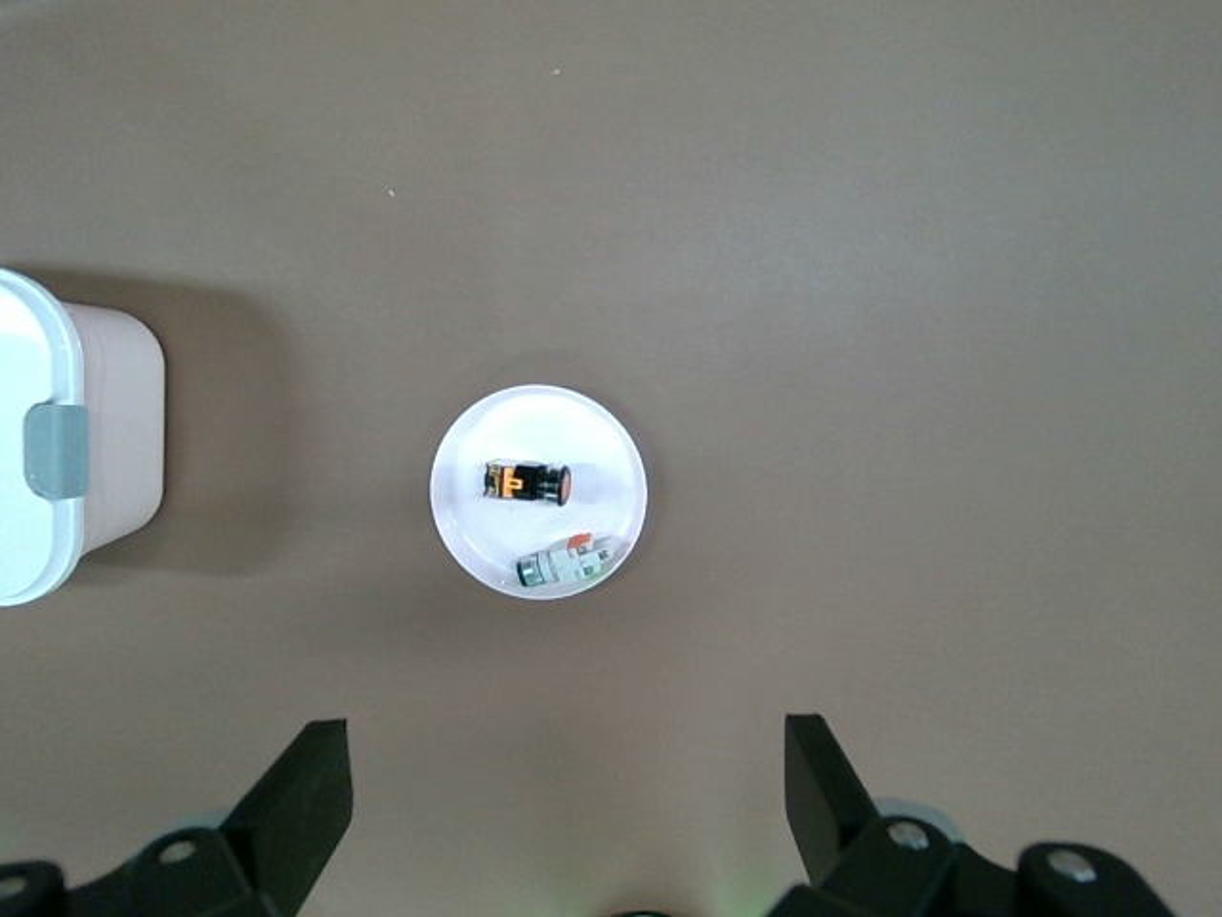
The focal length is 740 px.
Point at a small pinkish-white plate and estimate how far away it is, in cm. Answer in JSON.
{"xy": [468, 526], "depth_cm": 64.9}
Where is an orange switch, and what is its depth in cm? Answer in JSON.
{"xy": [526, 484], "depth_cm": 60.5}
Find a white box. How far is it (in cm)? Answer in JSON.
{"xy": [39, 554], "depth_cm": 50.9}
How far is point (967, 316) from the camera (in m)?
0.603
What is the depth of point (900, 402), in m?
0.616
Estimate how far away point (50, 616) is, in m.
0.690
